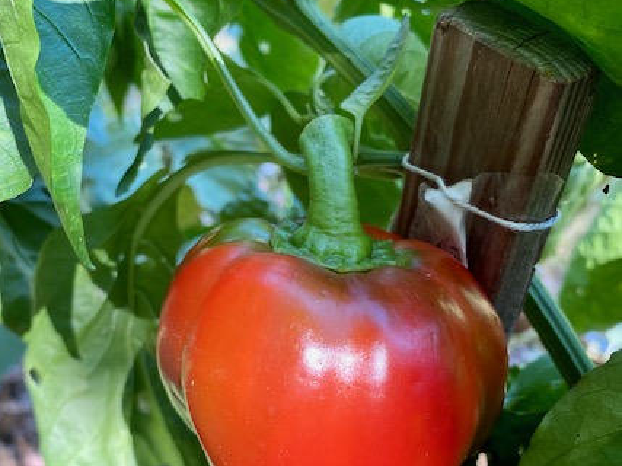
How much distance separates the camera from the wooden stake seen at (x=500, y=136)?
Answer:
32.4 cm.
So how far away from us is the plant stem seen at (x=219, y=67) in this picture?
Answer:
33.8 cm.
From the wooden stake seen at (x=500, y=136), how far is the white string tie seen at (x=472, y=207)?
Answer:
1.9 cm.
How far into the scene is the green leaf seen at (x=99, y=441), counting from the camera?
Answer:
42.0 cm.
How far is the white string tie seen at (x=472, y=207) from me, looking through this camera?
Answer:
33.2 cm.
